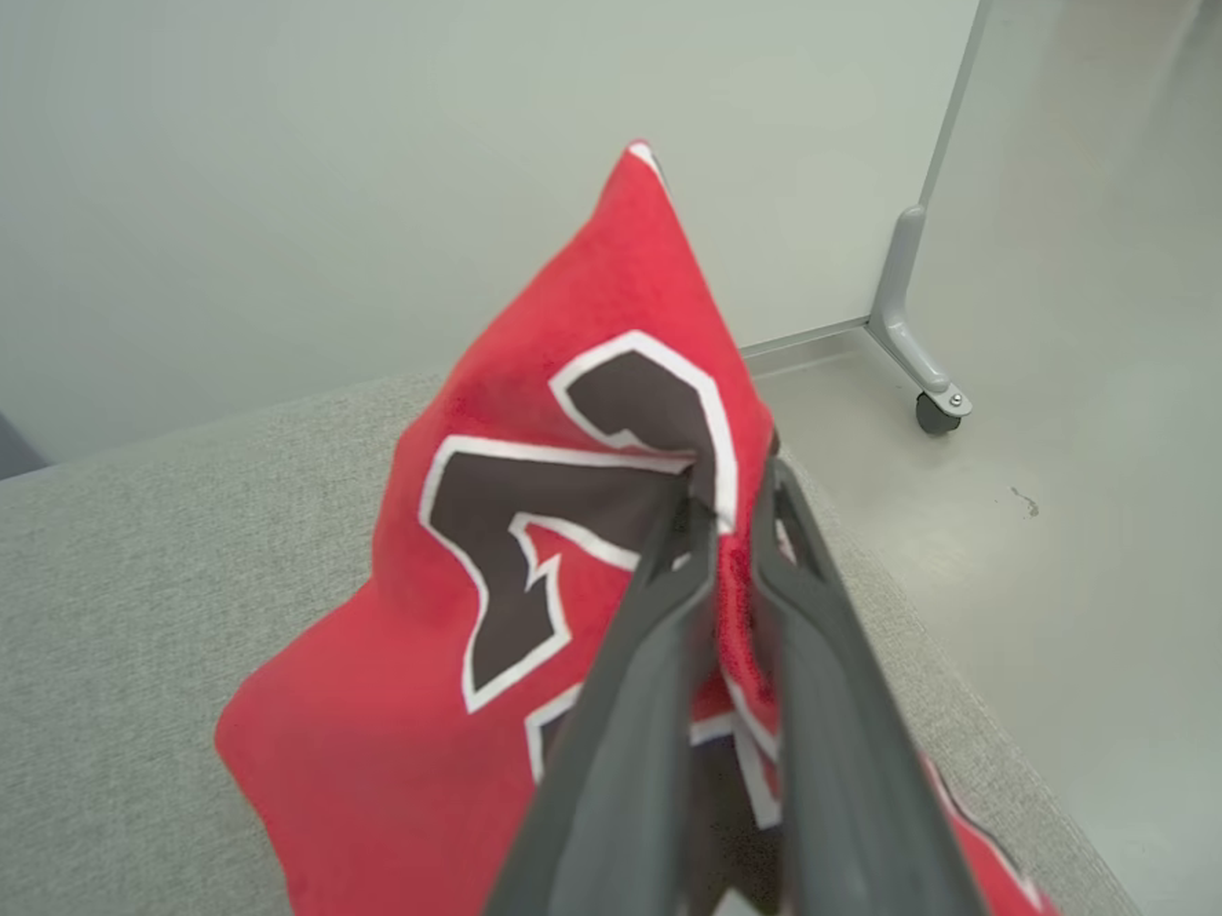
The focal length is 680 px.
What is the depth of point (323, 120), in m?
0.511
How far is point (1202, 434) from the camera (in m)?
0.954
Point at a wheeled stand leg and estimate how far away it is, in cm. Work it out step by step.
Position in the image: (944, 405)
Edges: (890, 244), (934, 434)
Span in the image = √((934 − 890)² + (434 − 244)²) = 195 px
True span ≈ 26.3 cm
Depth = focal length × true span / span in the image = 680 × 26.3 / 195 = 91.7 cm
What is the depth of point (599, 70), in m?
0.588
